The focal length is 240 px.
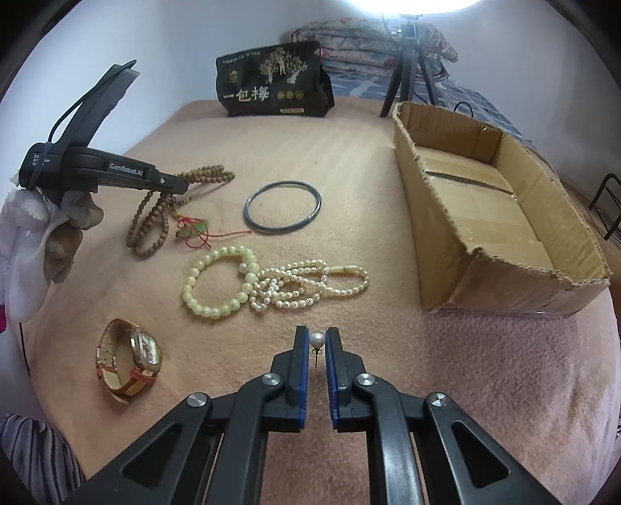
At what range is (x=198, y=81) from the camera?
0.50 meters

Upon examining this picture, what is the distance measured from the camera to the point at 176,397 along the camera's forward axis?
11.7cm

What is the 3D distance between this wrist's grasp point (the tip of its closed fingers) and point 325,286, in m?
0.04

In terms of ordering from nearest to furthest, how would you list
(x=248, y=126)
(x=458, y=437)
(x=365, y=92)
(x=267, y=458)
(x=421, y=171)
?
(x=458, y=437)
(x=267, y=458)
(x=421, y=171)
(x=248, y=126)
(x=365, y=92)

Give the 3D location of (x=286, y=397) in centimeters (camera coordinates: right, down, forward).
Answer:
(-0.9, 4.3, 7.3)

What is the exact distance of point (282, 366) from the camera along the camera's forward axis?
8.8 centimetres

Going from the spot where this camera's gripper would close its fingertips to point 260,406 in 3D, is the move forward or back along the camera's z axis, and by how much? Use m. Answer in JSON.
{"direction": "back", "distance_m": 0.065}

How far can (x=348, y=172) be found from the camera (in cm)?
23.6

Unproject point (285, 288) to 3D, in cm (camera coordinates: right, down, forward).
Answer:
(-1.8, 1.2, 16.0)

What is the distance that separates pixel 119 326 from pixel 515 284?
0.841ft

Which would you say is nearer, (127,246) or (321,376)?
(321,376)

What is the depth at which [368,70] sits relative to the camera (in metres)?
0.76

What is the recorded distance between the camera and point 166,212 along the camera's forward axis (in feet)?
0.73

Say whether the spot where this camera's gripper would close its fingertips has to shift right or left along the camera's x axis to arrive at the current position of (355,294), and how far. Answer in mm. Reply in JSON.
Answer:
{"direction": "right", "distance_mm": 27}

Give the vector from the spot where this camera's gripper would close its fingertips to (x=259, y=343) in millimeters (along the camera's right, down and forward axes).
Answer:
(-33, 8, 8)

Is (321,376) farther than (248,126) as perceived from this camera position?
No

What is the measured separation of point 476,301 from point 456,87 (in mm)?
1389

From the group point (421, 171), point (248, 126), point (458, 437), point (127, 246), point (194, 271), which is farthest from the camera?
point (248, 126)

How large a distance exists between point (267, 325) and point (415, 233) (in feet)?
0.41

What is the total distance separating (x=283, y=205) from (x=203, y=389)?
0.16 meters

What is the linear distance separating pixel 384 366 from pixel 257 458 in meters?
0.10

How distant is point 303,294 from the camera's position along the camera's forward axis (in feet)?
0.51

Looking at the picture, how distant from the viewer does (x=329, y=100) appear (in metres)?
0.36

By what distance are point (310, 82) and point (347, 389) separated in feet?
1.40

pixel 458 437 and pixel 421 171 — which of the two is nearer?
pixel 458 437

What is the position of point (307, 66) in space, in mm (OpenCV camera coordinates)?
(-8, -340, 292)

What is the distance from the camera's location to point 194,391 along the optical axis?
12.0cm
